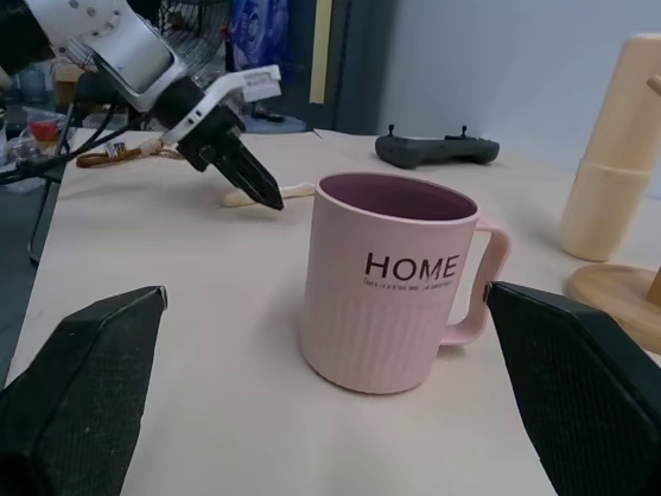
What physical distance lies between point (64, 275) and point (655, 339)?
1.316 ft

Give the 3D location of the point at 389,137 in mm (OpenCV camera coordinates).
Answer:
(90, -169, 723)

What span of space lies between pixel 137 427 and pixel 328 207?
0.476 ft

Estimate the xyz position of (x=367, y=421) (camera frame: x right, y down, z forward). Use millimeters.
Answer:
(17, 82, 221)

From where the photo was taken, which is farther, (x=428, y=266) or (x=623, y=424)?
(x=428, y=266)

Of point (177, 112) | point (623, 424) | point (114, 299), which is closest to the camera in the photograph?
point (623, 424)

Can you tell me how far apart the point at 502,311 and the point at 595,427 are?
1.30 inches

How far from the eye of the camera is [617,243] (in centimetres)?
44.8

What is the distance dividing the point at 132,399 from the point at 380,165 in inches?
25.47

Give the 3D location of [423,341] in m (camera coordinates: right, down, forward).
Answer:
(0.044, 0.045, 0.226)

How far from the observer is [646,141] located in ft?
1.346

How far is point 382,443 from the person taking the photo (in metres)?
0.209

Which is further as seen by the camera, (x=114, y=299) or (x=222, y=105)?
(x=222, y=105)

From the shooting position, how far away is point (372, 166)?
0.687 meters

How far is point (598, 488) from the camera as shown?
6.7cm

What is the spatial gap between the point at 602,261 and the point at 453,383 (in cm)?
28.3

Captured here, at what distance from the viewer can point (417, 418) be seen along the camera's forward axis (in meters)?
0.226

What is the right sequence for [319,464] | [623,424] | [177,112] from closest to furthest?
[623,424]
[319,464]
[177,112]

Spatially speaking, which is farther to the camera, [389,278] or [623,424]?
[389,278]

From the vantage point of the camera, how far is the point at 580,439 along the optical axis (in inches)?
2.78

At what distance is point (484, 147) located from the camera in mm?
760

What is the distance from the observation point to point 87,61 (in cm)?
35.7

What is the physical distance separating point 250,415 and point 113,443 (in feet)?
0.500
